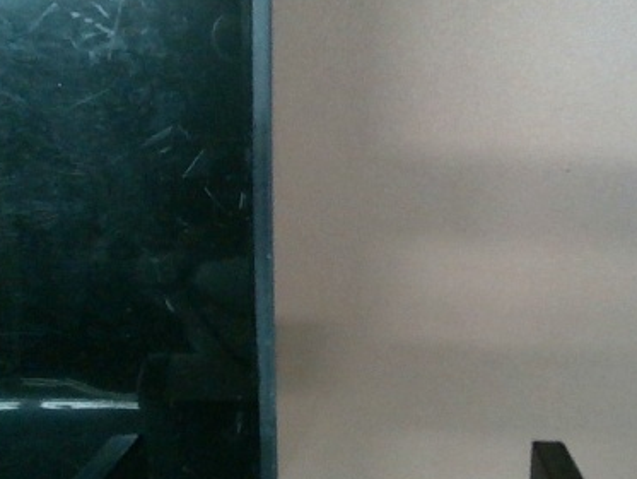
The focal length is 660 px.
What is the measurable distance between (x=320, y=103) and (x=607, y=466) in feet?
0.621

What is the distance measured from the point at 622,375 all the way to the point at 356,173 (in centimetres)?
13.5

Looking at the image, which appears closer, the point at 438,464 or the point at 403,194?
the point at 403,194

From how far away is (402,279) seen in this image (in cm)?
24.6

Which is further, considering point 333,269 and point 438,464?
point 438,464

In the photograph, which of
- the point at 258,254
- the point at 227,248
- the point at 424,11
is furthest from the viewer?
the point at 227,248

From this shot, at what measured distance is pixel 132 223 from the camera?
9.48 inches

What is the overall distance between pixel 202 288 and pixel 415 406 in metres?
0.094

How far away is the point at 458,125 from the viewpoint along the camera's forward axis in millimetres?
230

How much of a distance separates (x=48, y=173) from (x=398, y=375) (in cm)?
14.6

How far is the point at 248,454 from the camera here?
0.264 meters

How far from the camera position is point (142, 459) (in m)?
0.158

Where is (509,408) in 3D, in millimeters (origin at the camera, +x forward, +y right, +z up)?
(260, 77, -67)

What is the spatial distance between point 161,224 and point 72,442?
3.67 inches

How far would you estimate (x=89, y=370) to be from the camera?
25.6 centimetres

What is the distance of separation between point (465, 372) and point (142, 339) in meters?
0.123

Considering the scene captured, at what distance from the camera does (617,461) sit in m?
0.266

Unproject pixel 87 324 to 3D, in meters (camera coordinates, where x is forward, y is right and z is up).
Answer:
(0.251, -0.083, -0.031)

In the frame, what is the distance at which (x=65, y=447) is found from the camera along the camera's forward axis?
264 mm

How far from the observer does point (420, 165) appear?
0.769 feet

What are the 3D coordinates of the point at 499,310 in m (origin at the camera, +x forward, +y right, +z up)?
(0.249, 0.070, -0.027)

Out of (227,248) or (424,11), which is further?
(227,248)

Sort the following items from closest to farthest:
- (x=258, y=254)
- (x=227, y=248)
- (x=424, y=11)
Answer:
(x=258, y=254)
(x=424, y=11)
(x=227, y=248)
